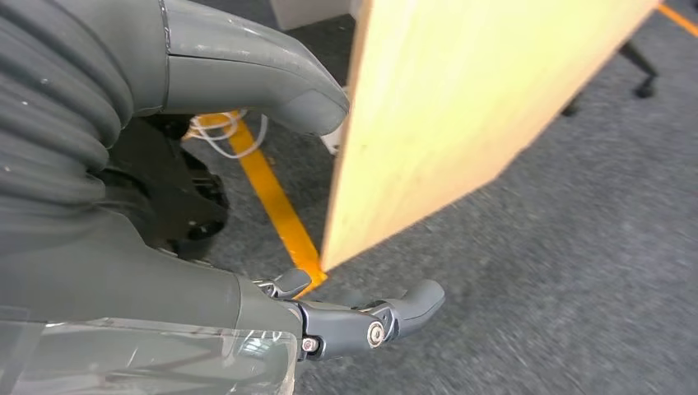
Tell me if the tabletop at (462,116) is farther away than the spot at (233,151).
No

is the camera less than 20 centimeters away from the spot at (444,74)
No

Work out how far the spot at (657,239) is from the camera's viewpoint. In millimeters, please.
992

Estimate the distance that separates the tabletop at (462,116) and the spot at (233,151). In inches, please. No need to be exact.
25

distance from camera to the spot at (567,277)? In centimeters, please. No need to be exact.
90

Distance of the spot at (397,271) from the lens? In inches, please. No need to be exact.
33

